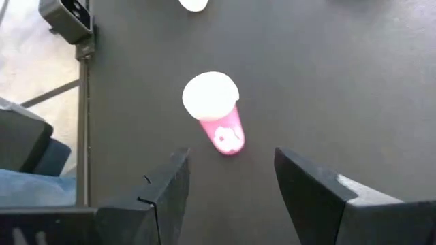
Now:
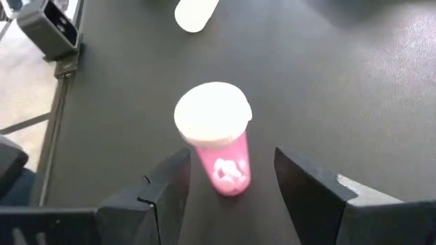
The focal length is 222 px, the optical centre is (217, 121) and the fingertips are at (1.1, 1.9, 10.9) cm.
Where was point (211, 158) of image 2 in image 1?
[213, 127]
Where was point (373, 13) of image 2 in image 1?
out of view
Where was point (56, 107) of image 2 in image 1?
[83, 86]
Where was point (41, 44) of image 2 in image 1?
[62, 31]
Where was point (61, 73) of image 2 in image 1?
[81, 55]
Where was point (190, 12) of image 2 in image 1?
out of view
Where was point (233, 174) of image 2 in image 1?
[231, 138]
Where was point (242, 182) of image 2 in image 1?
[238, 144]
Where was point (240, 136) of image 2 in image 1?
[233, 110]
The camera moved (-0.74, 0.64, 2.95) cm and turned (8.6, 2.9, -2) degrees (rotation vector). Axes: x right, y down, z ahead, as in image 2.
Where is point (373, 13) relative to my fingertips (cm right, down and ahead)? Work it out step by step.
In image 1: out of view, so can't triangulate
Depth by eye: about 19.4 cm
Right of the camera: about 13.9 cm
Down from the camera: about -9.6 cm
From the fingertips = (right, down, depth) - fingertips = (13.9, -9.6, 19.4) - (1.1, 1.9, 10.9) = (12.8, -11.5, 8.5) cm
If I closed now, would that point be between the fingertips? no
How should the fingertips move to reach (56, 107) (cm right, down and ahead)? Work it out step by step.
In image 1: (83, 86)
Lens distortion: small
Without the rotation = (83, 86) rotated by (-8.6, -2.9, 2) degrees = (70, 114)
Parallax in x = 70 - 56 = 14 px
Pixels from centre = 70 - 217 = -147 px
Depth = (focal length * move right - pixels from centre * move ahead) / parallax = (222 * (-0.74) - (-147) * 2.95) / 14 = (-164.28 - (-433.65)) / 14 = 269.37 / 14 = 19.2 cm
Right of the camera = (x - centre x) * depth / focal length = (56 - 217) * 19.2 / 222 = -13.9 cm
Down from the camera = (y - centre y) * depth / focal length = (107 - 121) * 19.2 / 222 = -1.2 cm
From the fingertips = (right, down, depth) - fingertips = (-13.9, -1.2, 19.2) - (1.1, 1.9, 10.9) = (-15.0, -3.1, 8.3) cm
If I closed now, would that point be between the fingertips? no
